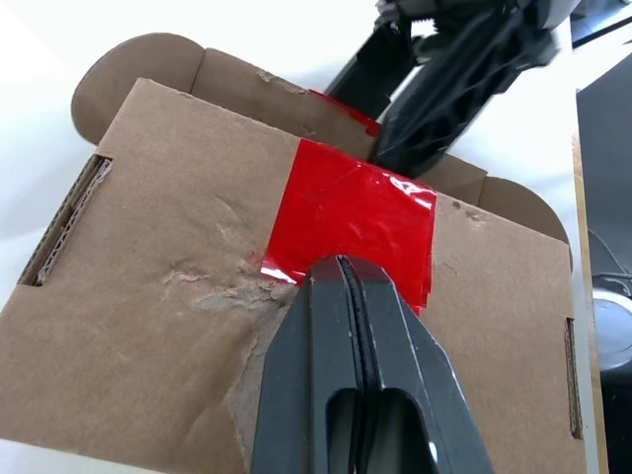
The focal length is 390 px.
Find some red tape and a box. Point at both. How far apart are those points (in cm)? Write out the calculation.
Red tape: at (348, 206), depth ≈ 11.9 cm
Box: at (141, 316), depth ≈ 9.3 cm
Difference in the image plane ≈ 5.9 cm
Depth difference = 11.9 − 9.3 = 2.6 cm
Distance = √(difference in the image plane² + depth difference²) = √(5.9² + 2.6²) = 6.4 cm
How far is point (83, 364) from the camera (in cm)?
8.3
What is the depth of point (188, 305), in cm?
9.7
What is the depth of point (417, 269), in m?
0.116
